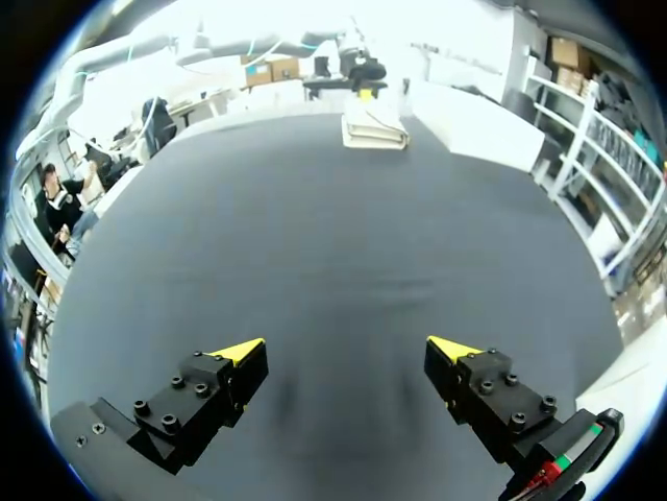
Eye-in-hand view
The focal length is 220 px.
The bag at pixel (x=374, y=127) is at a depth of 41 cm.
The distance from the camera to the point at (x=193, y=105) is 165 cm.
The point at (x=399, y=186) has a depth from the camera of 35 cm.
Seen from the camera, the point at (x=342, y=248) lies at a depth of 26 cm.
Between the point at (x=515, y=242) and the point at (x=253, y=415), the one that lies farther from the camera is the point at (x=515, y=242).
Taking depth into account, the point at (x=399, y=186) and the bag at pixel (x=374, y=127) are 17 cm apart.
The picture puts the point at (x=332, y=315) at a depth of 21 cm.
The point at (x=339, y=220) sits 29 cm from the camera.
